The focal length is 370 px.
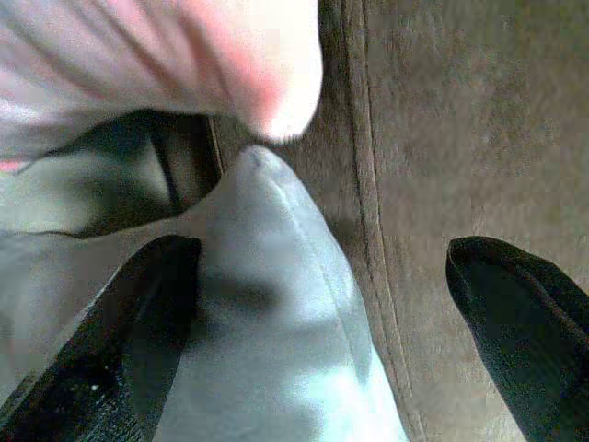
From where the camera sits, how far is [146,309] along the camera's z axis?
0.227ft

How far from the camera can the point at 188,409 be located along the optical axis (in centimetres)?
9.1

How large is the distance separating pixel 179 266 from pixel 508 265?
0.07m

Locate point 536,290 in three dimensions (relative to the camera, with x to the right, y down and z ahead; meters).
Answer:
(0.048, 0.014, 0.072)

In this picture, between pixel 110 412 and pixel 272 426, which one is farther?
pixel 272 426

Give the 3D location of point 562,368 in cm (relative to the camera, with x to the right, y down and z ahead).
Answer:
(4.8, 2.6, 6.5)

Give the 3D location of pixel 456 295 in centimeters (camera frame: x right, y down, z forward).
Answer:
(4.6, 2.1, 10.1)

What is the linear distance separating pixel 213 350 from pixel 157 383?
21mm

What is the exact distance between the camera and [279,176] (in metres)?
0.10

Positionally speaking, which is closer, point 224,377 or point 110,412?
point 110,412

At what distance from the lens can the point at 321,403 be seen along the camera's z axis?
0.312 feet

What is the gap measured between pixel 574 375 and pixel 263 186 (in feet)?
0.24

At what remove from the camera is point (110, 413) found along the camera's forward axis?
0.06 metres

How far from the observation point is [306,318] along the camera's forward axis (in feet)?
0.31

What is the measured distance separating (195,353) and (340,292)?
4.0cm

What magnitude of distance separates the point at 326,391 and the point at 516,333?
47 millimetres

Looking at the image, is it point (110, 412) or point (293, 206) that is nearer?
point (110, 412)

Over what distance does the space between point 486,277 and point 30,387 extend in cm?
9.0

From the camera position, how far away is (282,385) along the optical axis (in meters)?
0.09

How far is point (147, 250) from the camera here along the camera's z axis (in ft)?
0.28

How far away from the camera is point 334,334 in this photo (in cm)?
9.6
